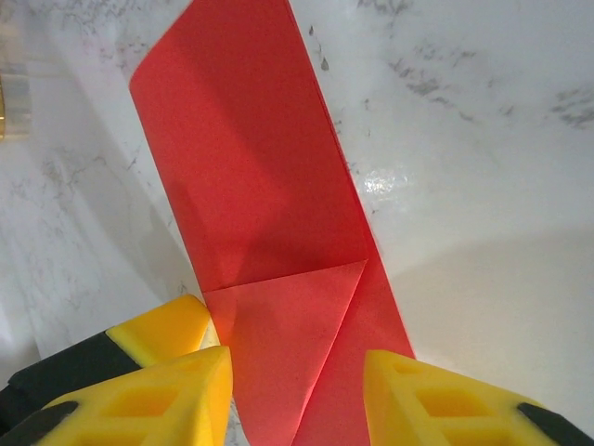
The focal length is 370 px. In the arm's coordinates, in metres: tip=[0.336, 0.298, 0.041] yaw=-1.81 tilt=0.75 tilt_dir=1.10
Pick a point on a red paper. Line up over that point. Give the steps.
Red paper: pixel (238, 124)
Where the gripper would land: (356, 327)
Gap right in the image ≈ -0.051 m
Gap up in the image ≈ 0.060 m
Image right, in the arm's axes = (cos(yaw), sin(yaw)) = (cos(-1.81), sin(-1.81)) = (-0.237, -0.972)
Image up, in the arm's axes = (-sin(yaw), cos(yaw)) = (0.972, -0.237)
Move = gap right × image right + gap up × image up = -0.051 × (-0.237, -0.972) + 0.060 × (0.972, -0.237) = (0.070, 0.035) m
New position = tip + move = (0.336, 0.298) + (0.070, 0.035) = (0.406, 0.333) m
Length of the move = √(0.070² + 0.035²) = 0.078 m
Lined up to begin with (within 0.02 m)? 0.078 ≥ 0.02, so no
